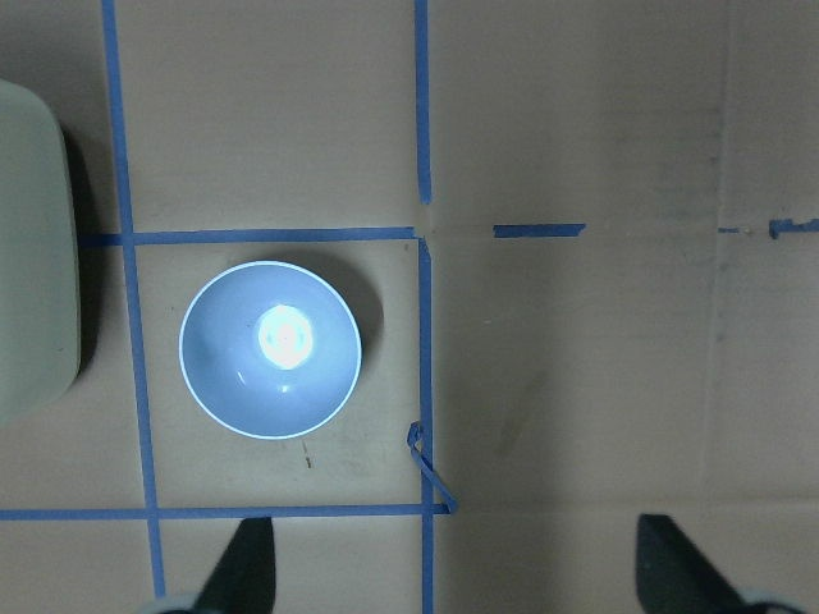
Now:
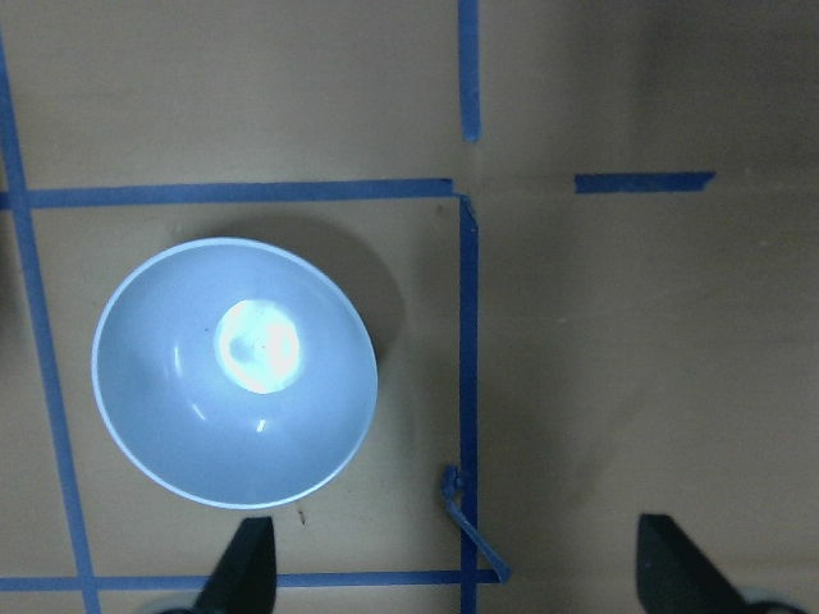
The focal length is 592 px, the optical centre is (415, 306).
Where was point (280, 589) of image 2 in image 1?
[292, 518]
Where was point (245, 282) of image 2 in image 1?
[276, 293]
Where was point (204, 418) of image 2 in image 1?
[245, 384]
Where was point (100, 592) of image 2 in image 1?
[160, 521]
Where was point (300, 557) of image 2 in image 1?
[305, 493]
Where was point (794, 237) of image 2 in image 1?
[640, 267]
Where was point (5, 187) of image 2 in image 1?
[119, 230]
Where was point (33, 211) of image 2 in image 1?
[137, 247]
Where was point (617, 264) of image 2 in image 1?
[524, 284]
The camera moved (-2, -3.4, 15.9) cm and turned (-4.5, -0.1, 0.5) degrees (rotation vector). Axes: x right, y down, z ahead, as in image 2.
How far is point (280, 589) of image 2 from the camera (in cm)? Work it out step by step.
Match in image 1: (292, 518)
Lens distortion: small
Corrected for the turn = (292, 518) rotated by (4.5, 0.1, -0.5) degrees = (298, 468)
Parallax in y = 468 − 589 = -121 px
Pixels from centre = 468 − 306 = 162 px
Depth = (focal length × move down − pixels from centre × move ahead) ÷ parallax = (592 × (-3.4) − 162 × 15.9) ÷ (-121) = (-2012.8 − 2575.8) ÷ (-121) = -4588.6 ÷ (-121) = 37.9 cm
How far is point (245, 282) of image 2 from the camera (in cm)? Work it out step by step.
Match in image 1: (276, 293)
Lens distortion: small
Corrected for the turn = (276, 293) rotated by (4.5, 0.1, -0.5) degrees = (276, 248)
Parallax in y = 248 − 282 = -34 px
Pixels from centre = 248 − 306 = -58 px
Depth = (focal length × move down − pixels from centre × move ahead) ÷ parallax = (592 × (-3.4) − (-58) × 15.9) ÷ (-34) = (-2012.8 − (-922.2)) ÷ (-34) = -1090.6 ÷ (-34) = 32.1 cm
